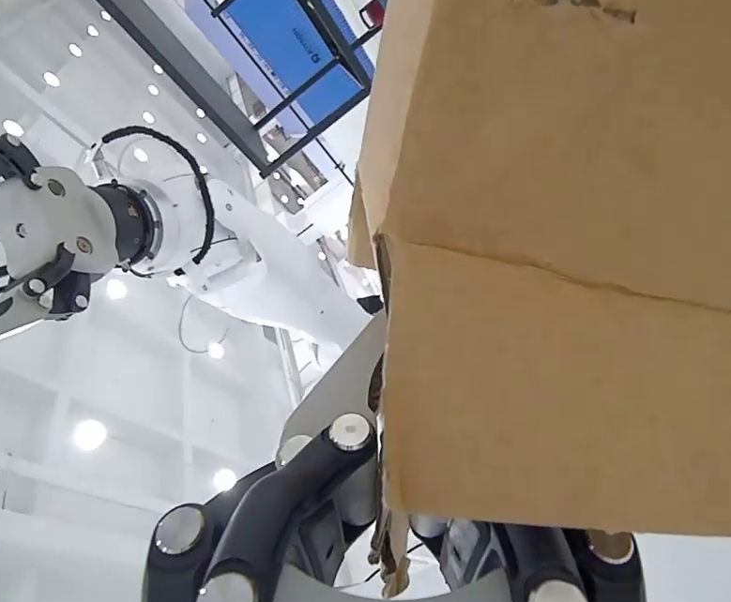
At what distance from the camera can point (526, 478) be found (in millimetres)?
79

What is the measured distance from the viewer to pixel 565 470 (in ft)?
0.26

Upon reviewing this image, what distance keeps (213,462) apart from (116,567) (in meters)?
1.16

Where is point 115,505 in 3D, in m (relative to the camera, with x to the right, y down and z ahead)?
(-1.993, 1.642, 3.707)

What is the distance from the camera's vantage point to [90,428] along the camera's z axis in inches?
144.56

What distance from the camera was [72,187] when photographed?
0.30 meters

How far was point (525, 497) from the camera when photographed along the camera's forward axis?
0.08 m

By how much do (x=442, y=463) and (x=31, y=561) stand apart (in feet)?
13.87

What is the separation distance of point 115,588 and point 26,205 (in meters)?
4.21

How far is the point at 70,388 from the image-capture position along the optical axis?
3688 millimetres

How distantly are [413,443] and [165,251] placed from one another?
34.9 centimetres

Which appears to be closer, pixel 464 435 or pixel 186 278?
pixel 464 435

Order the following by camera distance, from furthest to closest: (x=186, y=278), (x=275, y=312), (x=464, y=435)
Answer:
(x=275, y=312) → (x=186, y=278) → (x=464, y=435)

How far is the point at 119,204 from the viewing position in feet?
1.11

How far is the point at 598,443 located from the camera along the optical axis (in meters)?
0.08

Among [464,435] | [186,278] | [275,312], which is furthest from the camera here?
[275,312]

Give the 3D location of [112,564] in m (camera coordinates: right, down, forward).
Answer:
(-1.919, 1.997, 3.488)

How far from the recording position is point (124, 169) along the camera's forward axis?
0.38 meters

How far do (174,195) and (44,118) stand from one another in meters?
5.07

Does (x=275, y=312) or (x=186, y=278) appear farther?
(x=275, y=312)

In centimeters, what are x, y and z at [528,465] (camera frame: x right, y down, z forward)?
(2.8, 3.1, 7.9)
